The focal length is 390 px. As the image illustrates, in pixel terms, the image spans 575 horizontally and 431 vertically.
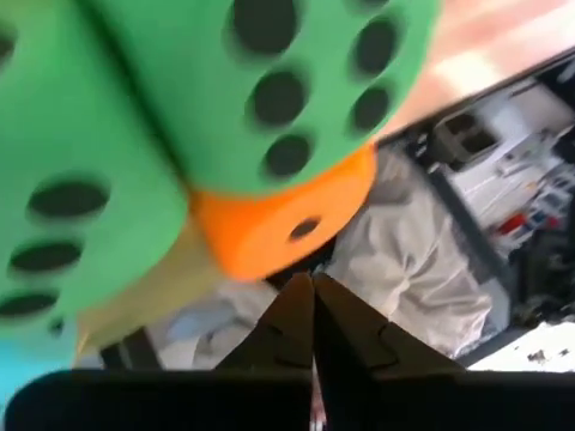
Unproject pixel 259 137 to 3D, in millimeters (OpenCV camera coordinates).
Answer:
(-7, -19, 95)

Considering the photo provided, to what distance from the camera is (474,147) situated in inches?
12.99

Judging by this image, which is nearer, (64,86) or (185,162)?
(64,86)

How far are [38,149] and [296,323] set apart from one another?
6.1 centimetres

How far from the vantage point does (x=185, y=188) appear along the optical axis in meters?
0.111

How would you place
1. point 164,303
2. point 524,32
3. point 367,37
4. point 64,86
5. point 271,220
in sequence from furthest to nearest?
point 524,32
point 164,303
point 271,220
point 367,37
point 64,86

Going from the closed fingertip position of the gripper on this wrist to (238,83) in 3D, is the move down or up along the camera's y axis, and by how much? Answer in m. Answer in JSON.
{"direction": "up", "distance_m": 0.048}

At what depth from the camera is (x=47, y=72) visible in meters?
0.069

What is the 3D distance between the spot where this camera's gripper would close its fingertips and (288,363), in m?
0.051

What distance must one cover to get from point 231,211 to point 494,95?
1.113 ft

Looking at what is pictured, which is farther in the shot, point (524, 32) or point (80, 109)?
point (524, 32)

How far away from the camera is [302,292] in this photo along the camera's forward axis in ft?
0.296

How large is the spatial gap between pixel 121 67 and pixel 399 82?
2.93 inches

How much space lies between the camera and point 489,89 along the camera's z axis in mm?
365

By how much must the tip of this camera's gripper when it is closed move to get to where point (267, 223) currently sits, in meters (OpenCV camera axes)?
(-0.015, -0.017, 0.040)

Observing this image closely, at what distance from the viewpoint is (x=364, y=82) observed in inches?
4.01

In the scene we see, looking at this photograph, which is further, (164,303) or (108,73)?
(164,303)

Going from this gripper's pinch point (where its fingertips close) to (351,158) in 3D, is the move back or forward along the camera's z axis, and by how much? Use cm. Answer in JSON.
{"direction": "forward", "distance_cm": 4.1}

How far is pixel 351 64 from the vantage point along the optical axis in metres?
0.094

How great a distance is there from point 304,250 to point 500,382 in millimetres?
164

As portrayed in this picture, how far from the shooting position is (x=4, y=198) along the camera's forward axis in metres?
0.079

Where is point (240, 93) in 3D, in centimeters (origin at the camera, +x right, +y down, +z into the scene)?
(-1.0, -2.6, 8.3)

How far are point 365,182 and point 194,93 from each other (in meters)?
0.108

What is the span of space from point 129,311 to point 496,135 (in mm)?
320

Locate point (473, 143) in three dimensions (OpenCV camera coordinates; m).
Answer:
(0.157, -0.061, 0.332)

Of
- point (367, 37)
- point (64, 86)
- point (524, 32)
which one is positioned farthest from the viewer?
point (524, 32)

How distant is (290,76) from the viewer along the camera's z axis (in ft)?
0.284
